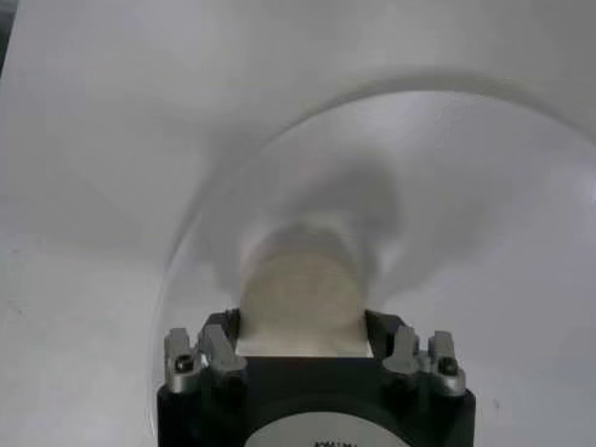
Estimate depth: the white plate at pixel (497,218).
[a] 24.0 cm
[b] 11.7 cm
[a]
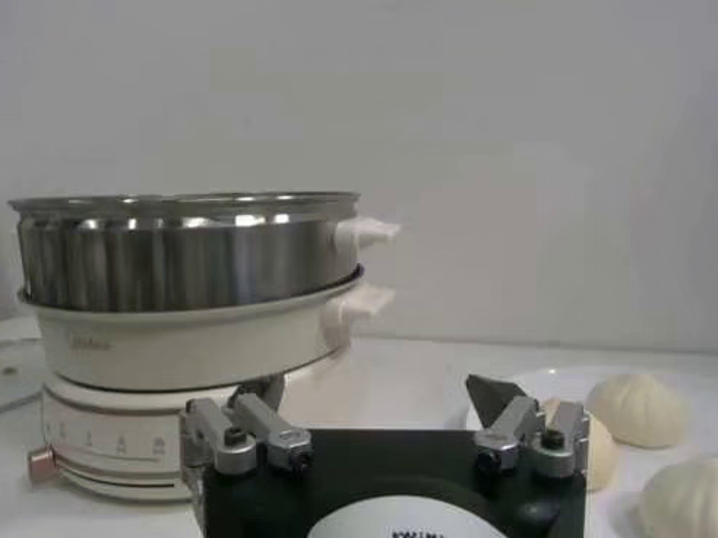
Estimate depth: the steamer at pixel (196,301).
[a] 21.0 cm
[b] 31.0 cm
[b]
